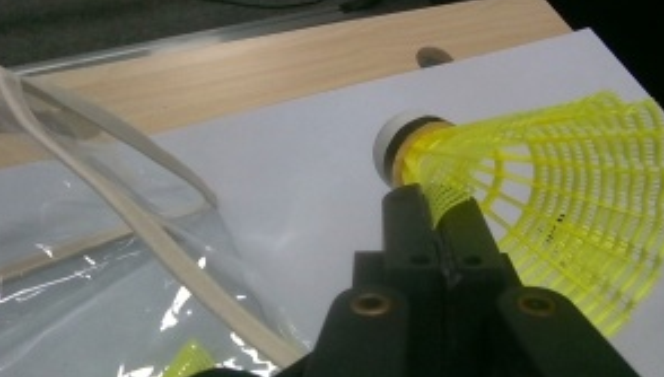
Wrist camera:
Give an estimate of the distance between the surface at <290, 233> and the surface at <134, 145>.
A. 9.3cm
B. 15.2cm
C. 5.7cm
B. 15.2cm
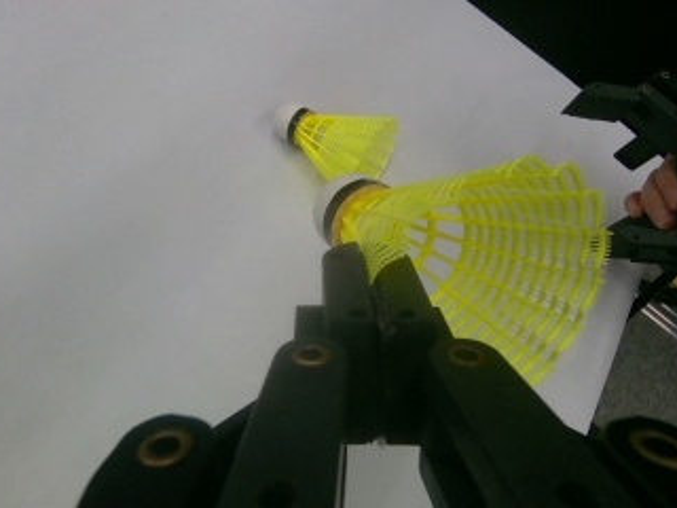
Give an estimate of the distance between the surface at <333, 22> and the surface at <415, 166>.
A. 23.1cm
B. 15.2cm
B. 15.2cm
